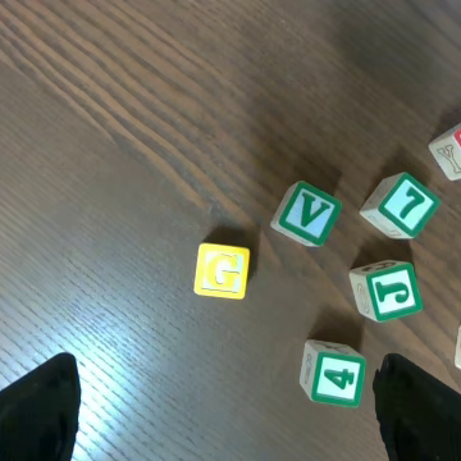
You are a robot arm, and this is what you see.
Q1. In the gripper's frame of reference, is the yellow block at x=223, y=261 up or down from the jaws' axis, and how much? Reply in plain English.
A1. For the arm to point straight at the yellow block at x=223, y=261, its up/down shift in the gripper frame is 52 mm down.

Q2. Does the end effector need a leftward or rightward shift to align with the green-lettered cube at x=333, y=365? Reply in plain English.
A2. Right!

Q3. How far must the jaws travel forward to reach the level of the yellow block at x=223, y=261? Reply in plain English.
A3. I'd say 141 mm.

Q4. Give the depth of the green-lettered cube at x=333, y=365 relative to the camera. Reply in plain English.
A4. Roughly 247 mm from the viewpoint.

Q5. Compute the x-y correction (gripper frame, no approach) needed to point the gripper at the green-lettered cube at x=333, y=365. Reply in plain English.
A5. The gripper should go 66 mm right and 109 mm down.

